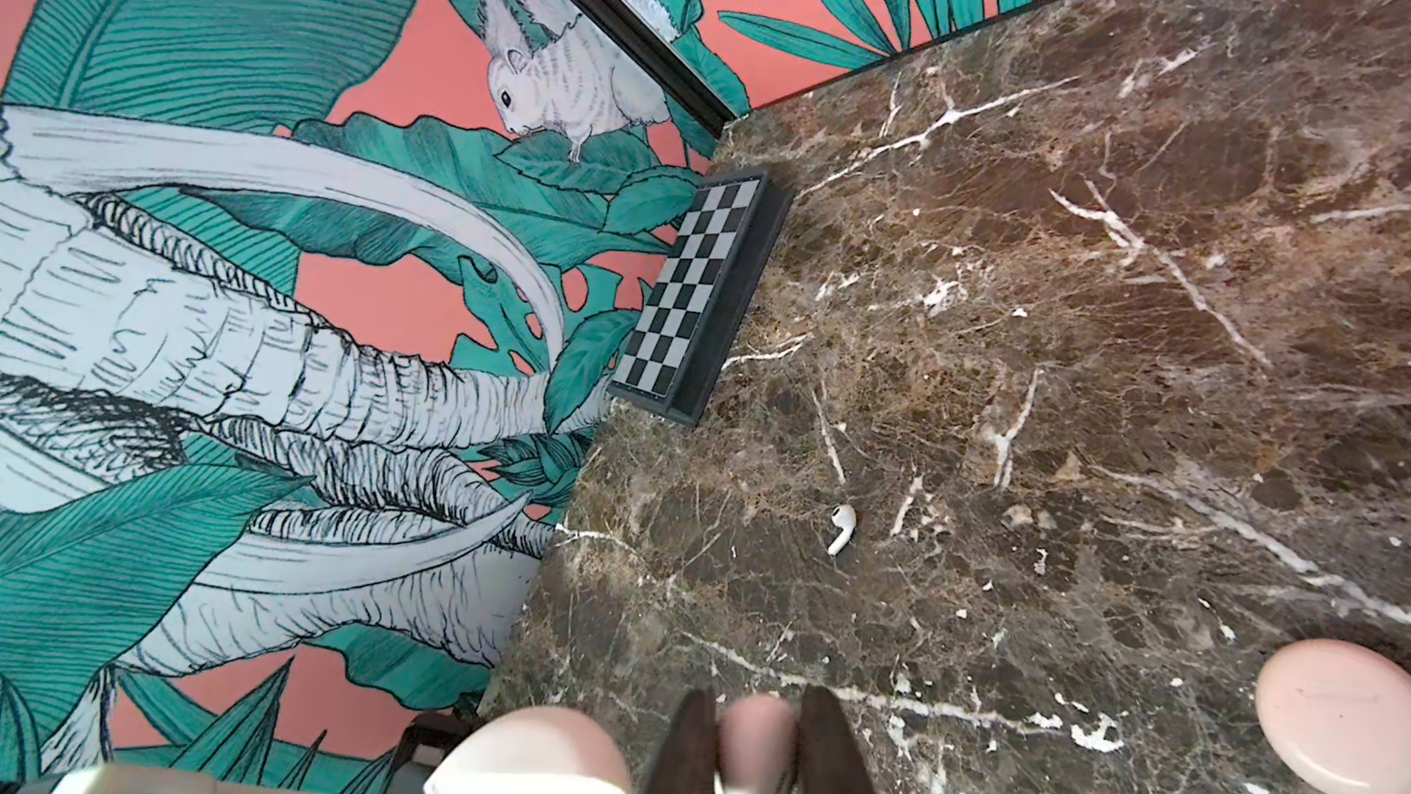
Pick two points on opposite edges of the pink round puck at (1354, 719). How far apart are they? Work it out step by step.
Actual size ~ 4.9 cm
Edge pixels: (1316, 786), (1388, 660)
Size in pixels = sqrt((1388 - 1316)**2 + (786 - 660)**2) = 145 px
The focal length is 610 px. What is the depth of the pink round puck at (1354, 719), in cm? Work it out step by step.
Distance from the camera = focal length * actual size / size in pixels = 610 * 4.9 / 145 = 20.6 cm
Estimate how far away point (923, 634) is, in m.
0.350
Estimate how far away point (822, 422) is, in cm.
47.0
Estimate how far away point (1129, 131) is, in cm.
38.7
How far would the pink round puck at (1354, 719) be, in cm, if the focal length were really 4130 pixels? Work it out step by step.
Distance from the camera = focal length * actual size / size in pixels = 4130 * 4.9 / 145 = 139.6 cm
